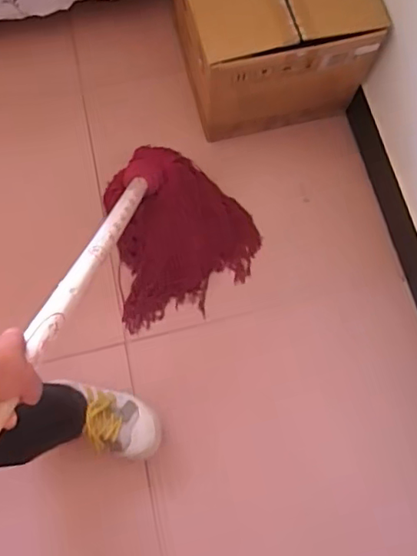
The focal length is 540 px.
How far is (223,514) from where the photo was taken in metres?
1.286

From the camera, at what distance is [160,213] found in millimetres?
1123

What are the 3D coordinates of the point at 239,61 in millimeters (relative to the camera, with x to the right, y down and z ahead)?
(56, -388, 901)

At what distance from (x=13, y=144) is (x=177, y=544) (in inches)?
37.52

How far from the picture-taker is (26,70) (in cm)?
120.1

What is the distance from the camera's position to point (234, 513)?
1282 mm

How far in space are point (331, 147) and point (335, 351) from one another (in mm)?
452

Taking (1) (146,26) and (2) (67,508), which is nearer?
(1) (146,26)

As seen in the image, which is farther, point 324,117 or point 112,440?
point 324,117

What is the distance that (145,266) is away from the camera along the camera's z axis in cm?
114.1

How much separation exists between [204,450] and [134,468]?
0.562 ft

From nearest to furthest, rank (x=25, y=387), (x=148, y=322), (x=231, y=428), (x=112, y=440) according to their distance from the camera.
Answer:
(x=25, y=387) < (x=112, y=440) < (x=148, y=322) < (x=231, y=428)

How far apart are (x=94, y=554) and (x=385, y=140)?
3.552 feet

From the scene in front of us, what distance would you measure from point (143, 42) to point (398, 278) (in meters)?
0.794

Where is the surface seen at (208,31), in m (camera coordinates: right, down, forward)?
(0.001, -0.459, 0.929)

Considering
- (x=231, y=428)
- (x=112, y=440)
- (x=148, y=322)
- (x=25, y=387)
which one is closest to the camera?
(x=25, y=387)

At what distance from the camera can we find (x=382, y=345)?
1.190 metres

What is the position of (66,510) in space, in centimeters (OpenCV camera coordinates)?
(-31.3, 49.4, 131.3)

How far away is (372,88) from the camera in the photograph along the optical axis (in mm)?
1099

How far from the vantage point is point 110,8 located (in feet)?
3.865

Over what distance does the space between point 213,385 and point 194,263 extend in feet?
1.052

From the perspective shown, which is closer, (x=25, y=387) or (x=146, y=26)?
(x=25, y=387)

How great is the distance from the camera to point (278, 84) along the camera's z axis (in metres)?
1.012
